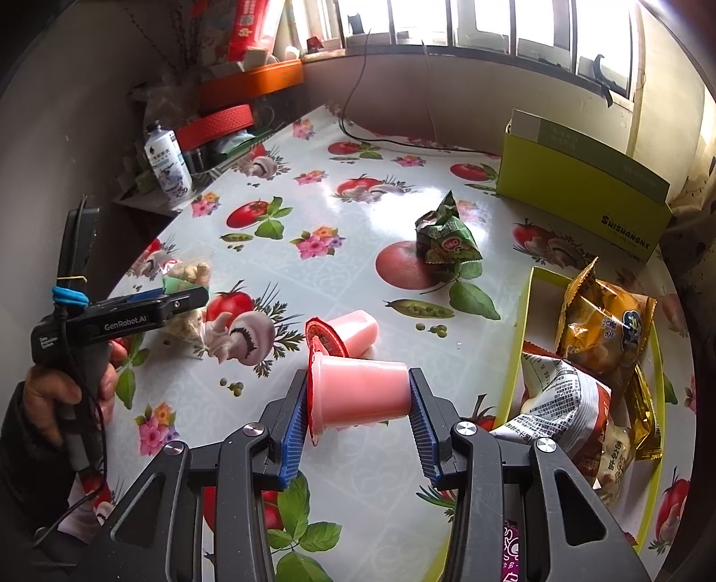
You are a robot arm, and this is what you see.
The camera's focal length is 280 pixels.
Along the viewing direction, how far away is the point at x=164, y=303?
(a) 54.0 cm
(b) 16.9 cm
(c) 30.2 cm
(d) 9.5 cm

b

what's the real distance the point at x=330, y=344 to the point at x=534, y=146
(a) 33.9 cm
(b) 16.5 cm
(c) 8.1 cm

a

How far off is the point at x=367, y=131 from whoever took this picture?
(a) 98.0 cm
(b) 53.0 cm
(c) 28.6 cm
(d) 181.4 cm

b

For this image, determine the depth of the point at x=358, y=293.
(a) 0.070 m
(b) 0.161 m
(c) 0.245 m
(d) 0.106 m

c

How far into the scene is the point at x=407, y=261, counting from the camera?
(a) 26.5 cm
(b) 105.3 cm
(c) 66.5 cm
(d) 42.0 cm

a

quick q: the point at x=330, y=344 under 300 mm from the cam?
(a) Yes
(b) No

a

